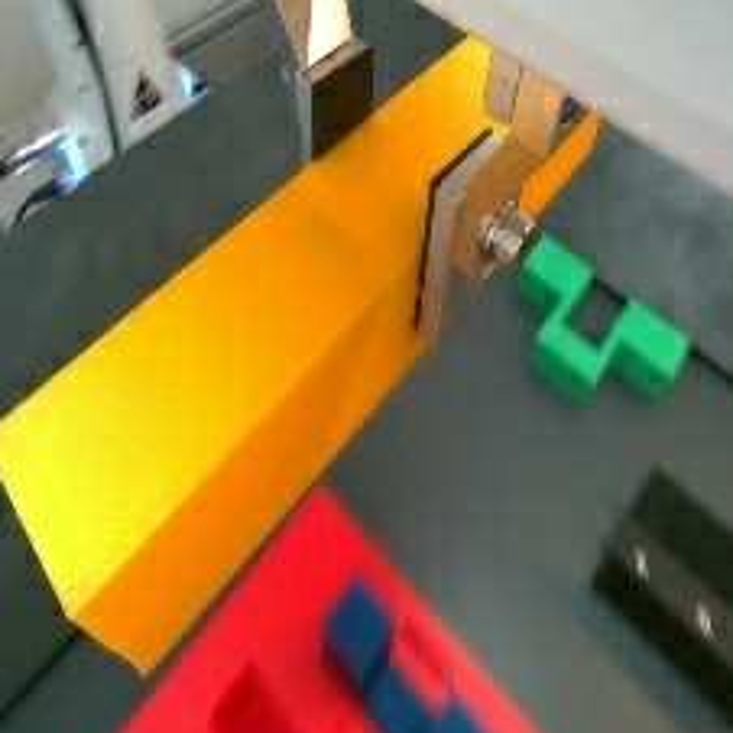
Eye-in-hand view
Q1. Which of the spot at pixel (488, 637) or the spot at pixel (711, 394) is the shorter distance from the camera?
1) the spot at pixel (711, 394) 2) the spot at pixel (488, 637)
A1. 2)

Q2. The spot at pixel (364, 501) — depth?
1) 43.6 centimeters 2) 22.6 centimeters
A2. 1)

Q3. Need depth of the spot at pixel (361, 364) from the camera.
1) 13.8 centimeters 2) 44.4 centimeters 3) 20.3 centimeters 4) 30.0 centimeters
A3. 1)

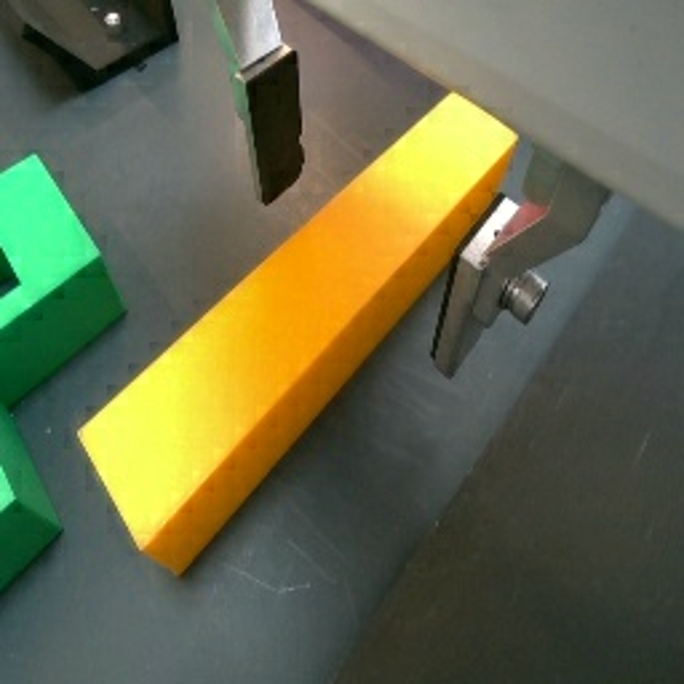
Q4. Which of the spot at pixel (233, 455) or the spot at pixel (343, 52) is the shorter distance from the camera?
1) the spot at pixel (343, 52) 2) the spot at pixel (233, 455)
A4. 2)

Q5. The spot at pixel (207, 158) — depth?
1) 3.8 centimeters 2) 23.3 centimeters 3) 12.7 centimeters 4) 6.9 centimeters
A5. 2)

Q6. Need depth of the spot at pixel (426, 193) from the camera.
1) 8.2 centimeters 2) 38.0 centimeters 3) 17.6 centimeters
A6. 3)

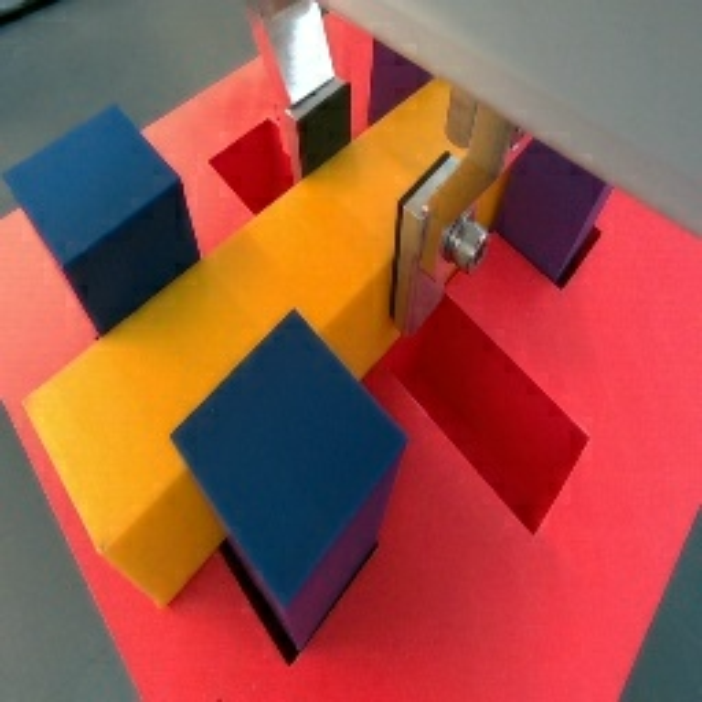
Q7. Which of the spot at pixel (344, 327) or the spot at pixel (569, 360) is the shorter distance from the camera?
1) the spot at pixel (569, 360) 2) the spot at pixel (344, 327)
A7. 2)

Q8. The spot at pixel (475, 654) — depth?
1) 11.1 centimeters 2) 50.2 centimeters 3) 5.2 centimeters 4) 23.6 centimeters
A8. 1)

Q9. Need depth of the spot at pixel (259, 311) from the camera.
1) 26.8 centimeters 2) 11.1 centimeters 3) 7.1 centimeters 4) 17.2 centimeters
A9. 2)

